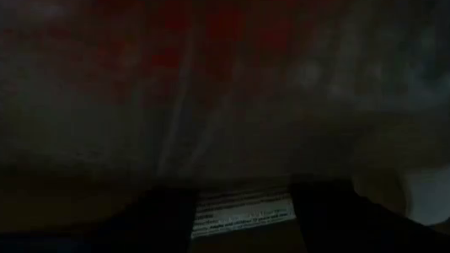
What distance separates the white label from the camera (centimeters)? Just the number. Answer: 10.3
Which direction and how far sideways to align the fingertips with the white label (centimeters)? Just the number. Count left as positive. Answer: 0.3
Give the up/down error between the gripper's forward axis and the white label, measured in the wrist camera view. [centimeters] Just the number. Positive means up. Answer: -1.0
